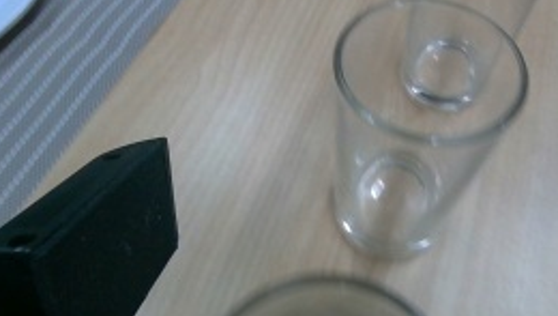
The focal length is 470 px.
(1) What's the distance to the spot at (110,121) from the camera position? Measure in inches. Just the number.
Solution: 11.1
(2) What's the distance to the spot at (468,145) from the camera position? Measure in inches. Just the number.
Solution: 5.2
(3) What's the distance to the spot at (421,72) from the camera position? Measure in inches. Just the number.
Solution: 7.2
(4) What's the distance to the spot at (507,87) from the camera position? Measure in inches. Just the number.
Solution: 5.7
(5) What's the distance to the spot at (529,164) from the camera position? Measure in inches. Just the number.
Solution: 9.5
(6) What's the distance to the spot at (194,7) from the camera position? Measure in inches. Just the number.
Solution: 12.8
